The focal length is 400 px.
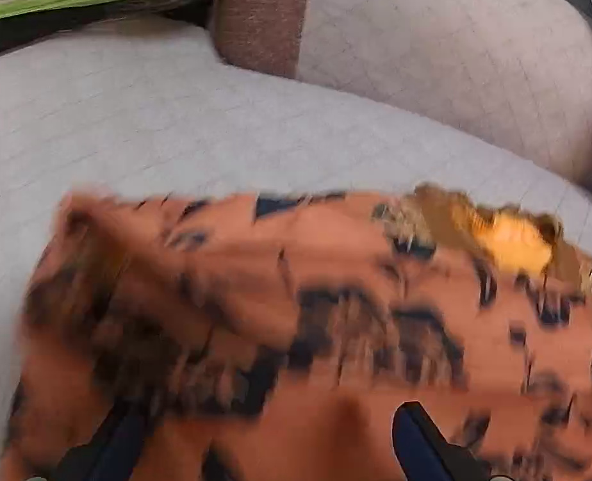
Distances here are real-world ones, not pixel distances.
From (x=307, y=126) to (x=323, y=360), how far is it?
8.46 inches

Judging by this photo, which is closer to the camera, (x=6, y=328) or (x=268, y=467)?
(x=268, y=467)

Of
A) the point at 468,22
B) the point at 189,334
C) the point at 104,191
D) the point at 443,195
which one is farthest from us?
the point at 468,22

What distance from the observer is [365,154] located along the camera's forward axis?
0.295m

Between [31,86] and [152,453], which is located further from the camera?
[31,86]

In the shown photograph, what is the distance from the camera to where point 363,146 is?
0.302 meters

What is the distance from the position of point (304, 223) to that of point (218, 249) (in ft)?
0.135

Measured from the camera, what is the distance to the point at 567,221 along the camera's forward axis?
32.1 cm

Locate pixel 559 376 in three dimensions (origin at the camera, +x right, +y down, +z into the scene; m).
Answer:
(0.146, 0.067, 0.170)

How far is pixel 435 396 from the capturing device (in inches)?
5.59

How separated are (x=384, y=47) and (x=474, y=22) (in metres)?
0.108

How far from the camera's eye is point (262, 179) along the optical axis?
246 millimetres

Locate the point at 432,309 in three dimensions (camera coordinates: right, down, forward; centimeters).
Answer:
(6.2, 2.9, 16.9)

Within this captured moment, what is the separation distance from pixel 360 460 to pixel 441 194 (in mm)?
183

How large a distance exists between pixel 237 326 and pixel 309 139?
188 millimetres

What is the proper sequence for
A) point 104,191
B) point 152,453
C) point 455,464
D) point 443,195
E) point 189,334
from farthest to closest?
1. point 443,195
2. point 104,191
3. point 189,334
4. point 152,453
5. point 455,464

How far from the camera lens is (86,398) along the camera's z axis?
11.2cm

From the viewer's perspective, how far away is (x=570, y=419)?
153 mm

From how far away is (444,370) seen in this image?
0.497 feet

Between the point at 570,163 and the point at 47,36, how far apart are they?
0.628 metres

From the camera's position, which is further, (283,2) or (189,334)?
(283,2)

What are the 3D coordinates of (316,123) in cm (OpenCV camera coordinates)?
(1.8, -9.6, 31.3)

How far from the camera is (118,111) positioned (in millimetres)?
269
